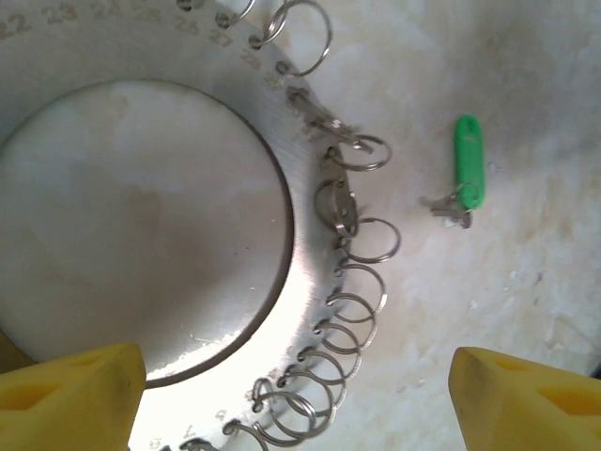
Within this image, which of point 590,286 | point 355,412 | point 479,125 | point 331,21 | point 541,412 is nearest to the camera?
point 541,412

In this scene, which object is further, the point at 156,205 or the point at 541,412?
the point at 156,205

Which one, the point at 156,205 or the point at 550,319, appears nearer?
the point at 156,205

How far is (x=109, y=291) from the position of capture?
9.9cm

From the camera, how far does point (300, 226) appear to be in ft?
0.44

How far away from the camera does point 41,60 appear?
0.284ft

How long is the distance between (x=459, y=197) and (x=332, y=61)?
0.10 metres

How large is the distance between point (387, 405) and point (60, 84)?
17.3 cm

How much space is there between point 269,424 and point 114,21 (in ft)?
0.44

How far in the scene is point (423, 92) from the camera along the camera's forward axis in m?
0.17

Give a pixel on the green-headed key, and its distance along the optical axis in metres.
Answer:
[468,162], 0.186 metres

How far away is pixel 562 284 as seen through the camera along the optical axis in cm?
28.1

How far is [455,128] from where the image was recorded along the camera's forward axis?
185 millimetres

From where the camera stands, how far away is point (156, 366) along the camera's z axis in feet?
0.35

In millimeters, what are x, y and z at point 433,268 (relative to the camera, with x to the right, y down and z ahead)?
(69, 20, 183)

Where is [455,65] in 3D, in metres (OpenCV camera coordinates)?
(0.080, -0.081, 0.182)

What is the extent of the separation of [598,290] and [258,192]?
361mm

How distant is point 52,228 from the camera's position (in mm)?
90
